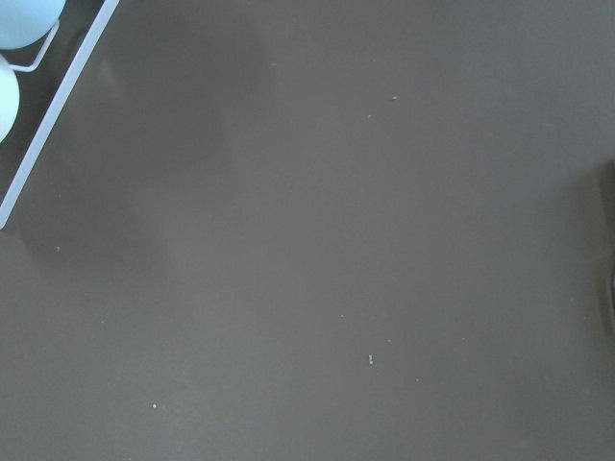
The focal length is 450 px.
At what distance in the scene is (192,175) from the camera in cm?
33.8

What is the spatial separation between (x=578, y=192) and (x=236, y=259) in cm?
26.2

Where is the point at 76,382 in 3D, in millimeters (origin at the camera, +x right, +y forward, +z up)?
(-195, 375, -126)

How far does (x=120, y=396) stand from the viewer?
0.38m

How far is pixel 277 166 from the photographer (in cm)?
33.4

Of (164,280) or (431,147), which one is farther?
(164,280)

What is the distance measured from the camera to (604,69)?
31.5 centimetres

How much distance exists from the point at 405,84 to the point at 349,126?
0.05m

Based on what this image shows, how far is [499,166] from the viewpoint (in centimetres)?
32.9

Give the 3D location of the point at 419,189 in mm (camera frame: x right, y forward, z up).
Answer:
(83, 334, 33)

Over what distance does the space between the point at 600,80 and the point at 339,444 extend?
1.132 ft

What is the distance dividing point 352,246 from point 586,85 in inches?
7.97

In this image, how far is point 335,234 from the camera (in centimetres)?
34.3

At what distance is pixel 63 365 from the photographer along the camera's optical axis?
0.37 metres

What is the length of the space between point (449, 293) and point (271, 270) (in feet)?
0.46

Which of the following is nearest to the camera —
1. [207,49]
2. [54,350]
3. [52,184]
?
[207,49]

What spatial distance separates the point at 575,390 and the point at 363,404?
0.17 metres

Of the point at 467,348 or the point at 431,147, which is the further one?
the point at 467,348

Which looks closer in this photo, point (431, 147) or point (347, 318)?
point (431, 147)

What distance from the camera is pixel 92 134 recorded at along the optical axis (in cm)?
33.4

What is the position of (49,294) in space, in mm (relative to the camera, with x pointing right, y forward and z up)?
(-209, 360, -49)

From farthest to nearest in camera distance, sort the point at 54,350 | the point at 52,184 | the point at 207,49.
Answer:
the point at 54,350, the point at 52,184, the point at 207,49

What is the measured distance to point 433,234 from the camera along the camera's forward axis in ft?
1.12
